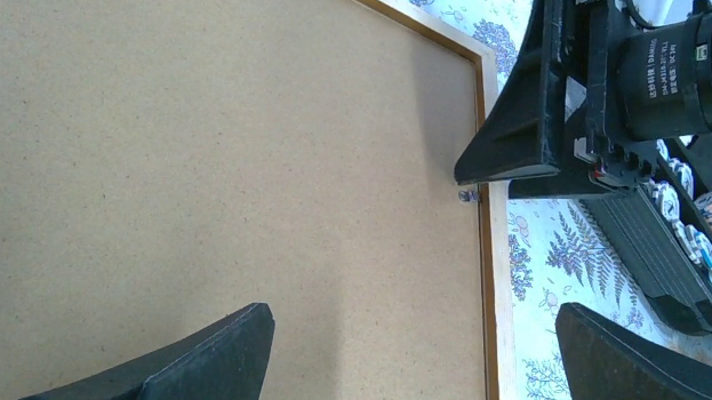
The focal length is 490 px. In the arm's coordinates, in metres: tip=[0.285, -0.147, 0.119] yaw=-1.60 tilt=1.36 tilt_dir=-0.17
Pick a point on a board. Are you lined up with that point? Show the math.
Board: pixel (205, 132)
Spot straight below the gripper: (290, 368)
Error right in the picture ~ -0.059 m
Error up in the picture ~ 0.110 m
Picture right, in the arm's axes = (cos(yaw), sin(yaw)) = (cos(-1.60), sin(-1.60)) = (-0.029, -1.000)
Picture up, in the arm's axes = (-sin(yaw), cos(yaw)) = (1.000, -0.029)
Move = error right * picture right + error up * picture up = -0.059 * (-0.029, -1.000) + 0.110 * (1.000, -0.029) = (0.112, 0.056) m
Target = tip + move = (0.285, -0.147) + (0.112, 0.056) = (0.397, -0.091) m
Distance to move = sqrt(0.112**2 + 0.056**2) = 0.125 m
Lined up (within 0.02 m)? 0.125 >= 0.02, so no
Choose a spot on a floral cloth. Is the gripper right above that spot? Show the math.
Floral cloth: pixel (568, 269)
Spot straight below the gripper: (290, 368)
Error right in the picture ~ 0.207 m
Error up in the picture ~ 0.099 m
Picture right, in the arm's axes = (cos(yaw), sin(yaw)) = (cos(-1.60), sin(-1.60)) = (-0.029, -1.000)
Picture up, in the arm's axes = (-sin(yaw), cos(yaw)) = (1.000, -0.029)
Move = error right * picture right + error up * picture up = 0.207 * (-0.029, -1.000) + 0.099 * (1.000, -0.029) = (0.093, -0.210) m
Target = tip + move = (0.285, -0.147) + (0.093, -0.210) = (0.378, -0.357) m
Distance to move = sqrt(0.093**2 + (-0.210)**2) = 0.230 m
Lined up (within 0.02 m)? 0.230 >= 0.02, so no
